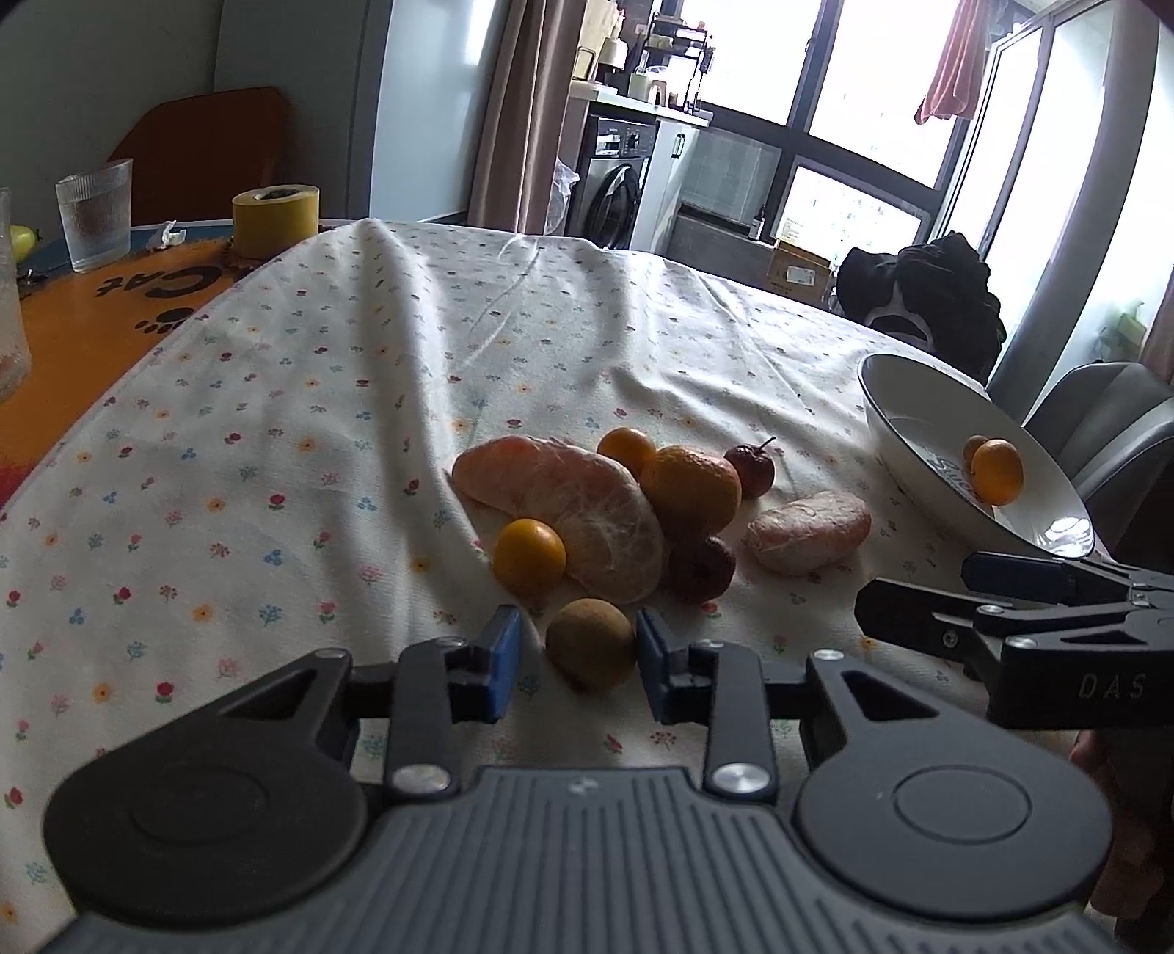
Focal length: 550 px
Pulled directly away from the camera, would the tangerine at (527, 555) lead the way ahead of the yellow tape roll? no
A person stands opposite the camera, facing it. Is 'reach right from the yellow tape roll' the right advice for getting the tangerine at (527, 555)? no
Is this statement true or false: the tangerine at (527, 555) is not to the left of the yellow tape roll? true
